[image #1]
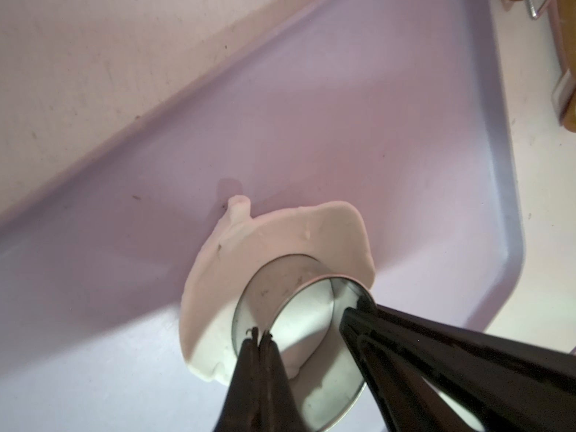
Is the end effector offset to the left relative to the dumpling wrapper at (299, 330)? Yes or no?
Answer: yes
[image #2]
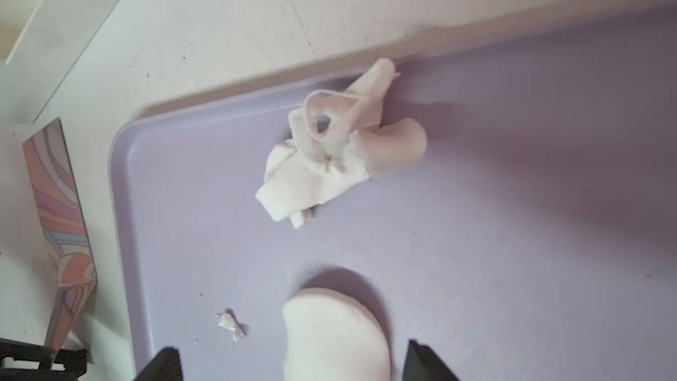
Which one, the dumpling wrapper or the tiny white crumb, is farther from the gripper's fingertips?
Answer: tiny white crumb
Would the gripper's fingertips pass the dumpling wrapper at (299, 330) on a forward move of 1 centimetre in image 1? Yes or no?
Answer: no
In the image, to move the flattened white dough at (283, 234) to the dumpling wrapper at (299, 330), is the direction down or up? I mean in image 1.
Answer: down
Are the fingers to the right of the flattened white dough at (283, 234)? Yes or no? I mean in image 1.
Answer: no
